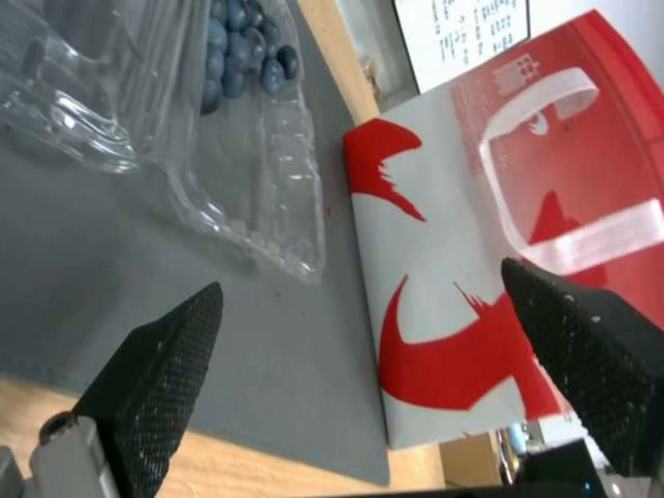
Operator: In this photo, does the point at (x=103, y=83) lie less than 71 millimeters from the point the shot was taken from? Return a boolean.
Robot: False
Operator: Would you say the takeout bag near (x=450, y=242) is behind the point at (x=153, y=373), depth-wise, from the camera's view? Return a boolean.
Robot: True
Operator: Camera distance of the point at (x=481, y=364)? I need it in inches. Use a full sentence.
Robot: The distance between the lens and the point at (x=481, y=364) is 12.3 inches.
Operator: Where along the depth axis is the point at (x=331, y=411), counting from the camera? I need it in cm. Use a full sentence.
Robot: In camera coordinates, the point at (x=331, y=411) has a depth of 25.1 centimeters.
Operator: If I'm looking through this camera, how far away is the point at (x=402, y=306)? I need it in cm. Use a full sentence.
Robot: Along the camera's viewing axis, the point at (x=402, y=306) is 35.3 centimeters out.
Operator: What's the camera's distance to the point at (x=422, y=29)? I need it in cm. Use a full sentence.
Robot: The point at (x=422, y=29) appears at a camera distance of 256.3 centimeters.
